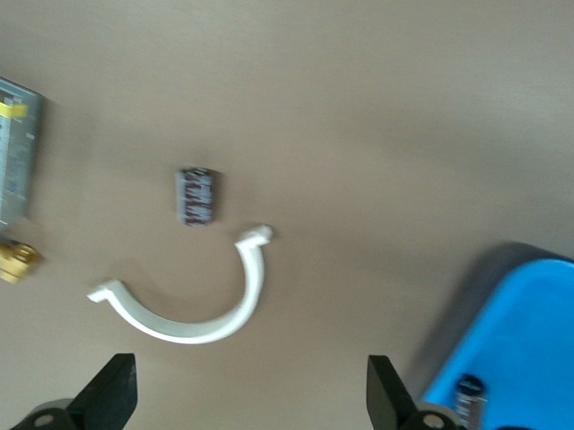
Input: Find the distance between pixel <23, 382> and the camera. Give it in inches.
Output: about 18.7 inches
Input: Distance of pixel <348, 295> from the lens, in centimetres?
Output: about 38.8 centimetres
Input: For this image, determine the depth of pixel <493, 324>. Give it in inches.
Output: about 13.7 inches
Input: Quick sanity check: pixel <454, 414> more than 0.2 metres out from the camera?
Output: yes
